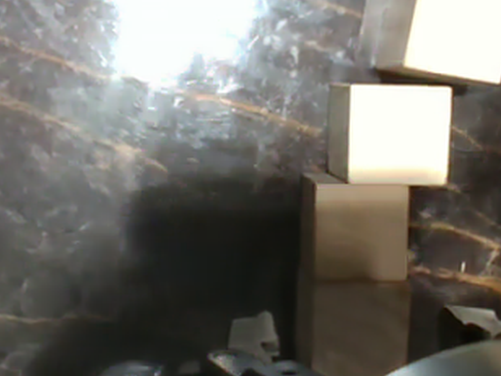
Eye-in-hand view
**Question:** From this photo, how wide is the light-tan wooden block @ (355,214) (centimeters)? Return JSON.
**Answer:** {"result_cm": 3.2}

